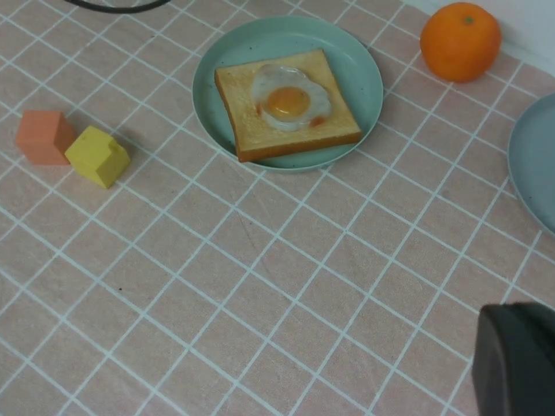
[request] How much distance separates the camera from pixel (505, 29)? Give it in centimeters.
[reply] 56.1 centimeters.
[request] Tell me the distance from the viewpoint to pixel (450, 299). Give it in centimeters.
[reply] That's 43.9 centimeters.
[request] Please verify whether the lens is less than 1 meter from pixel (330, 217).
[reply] Yes.
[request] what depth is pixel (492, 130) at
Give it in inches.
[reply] I'd say 20.3 inches.
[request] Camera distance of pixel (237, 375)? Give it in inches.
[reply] It's 16.4 inches away.
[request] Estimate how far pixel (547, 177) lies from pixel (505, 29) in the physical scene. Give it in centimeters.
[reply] 17.9 centimeters or so.
